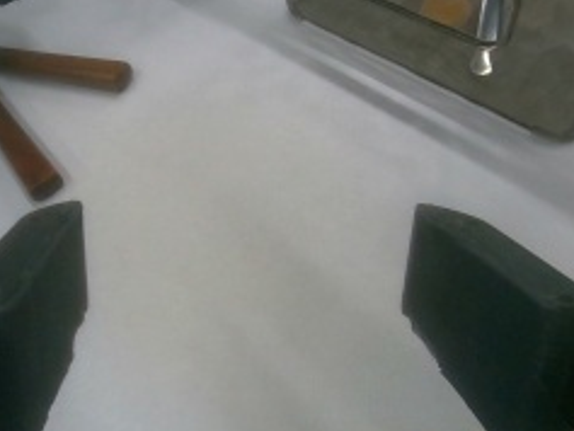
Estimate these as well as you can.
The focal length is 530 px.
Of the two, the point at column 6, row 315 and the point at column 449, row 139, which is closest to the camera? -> The point at column 6, row 315
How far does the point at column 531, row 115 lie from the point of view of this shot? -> 21.6 centimetres
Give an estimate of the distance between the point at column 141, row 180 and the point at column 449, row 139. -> 13.0 centimetres
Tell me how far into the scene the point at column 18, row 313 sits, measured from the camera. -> 6.4 centimetres
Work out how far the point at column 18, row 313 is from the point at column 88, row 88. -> 22.7 centimetres
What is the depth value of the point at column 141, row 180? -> 22.8 centimetres
